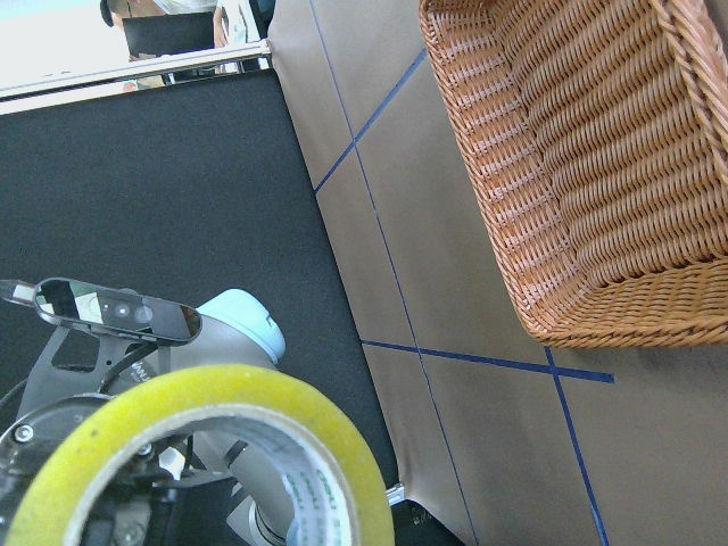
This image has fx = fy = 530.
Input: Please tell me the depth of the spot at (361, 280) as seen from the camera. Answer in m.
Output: Somewhere near 1.185 m.
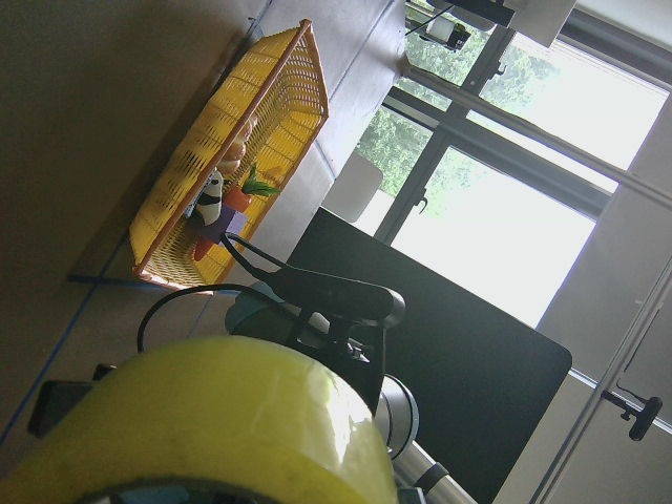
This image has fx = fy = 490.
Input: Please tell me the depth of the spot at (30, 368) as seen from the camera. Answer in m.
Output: Somewhere near 0.606 m.
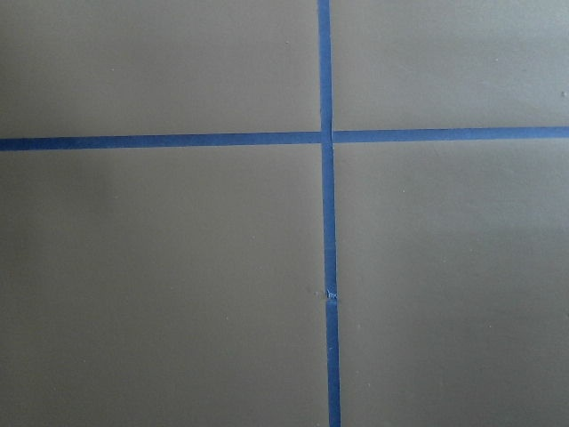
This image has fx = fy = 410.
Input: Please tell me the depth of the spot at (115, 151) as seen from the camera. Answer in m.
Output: Somewhere near 0.339 m.
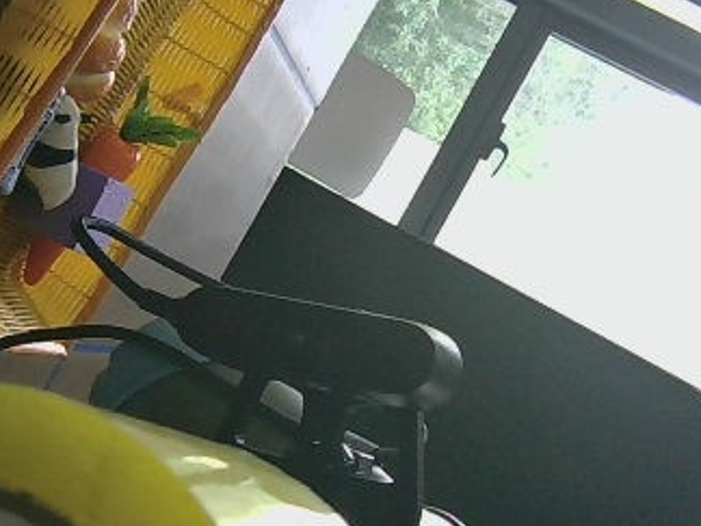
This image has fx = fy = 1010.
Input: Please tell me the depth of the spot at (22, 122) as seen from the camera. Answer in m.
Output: Somewhere near 0.587 m.
